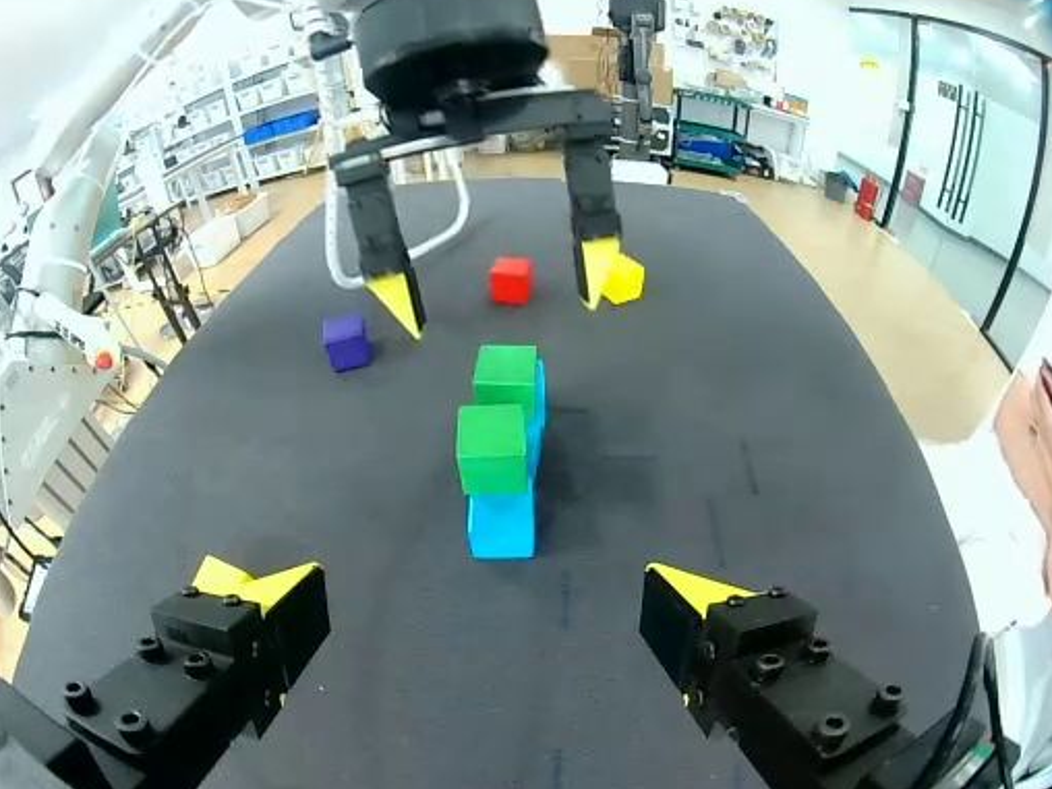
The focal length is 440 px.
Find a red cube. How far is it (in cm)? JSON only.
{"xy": [512, 272], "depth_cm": 34.5}
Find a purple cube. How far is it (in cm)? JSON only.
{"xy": [346, 340], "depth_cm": 30.0}
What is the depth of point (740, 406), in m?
0.27
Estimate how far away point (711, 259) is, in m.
0.41
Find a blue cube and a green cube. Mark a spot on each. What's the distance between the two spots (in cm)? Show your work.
Blue cube: at (502, 520), depth ≈ 19.4 cm
Green cube: at (489, 442), depth ≈ 18.6 cm
Gap in the image plane ≈ 3.7 cm
Depth gap = 19.4 - 18.6 = 0.8 cm
Straight-line distance = sqrt(gap in the image plane^2 + depth gap^2) = sqrt(3.7^2 + 0.8^2) = 3.8 cm
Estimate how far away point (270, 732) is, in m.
0.14
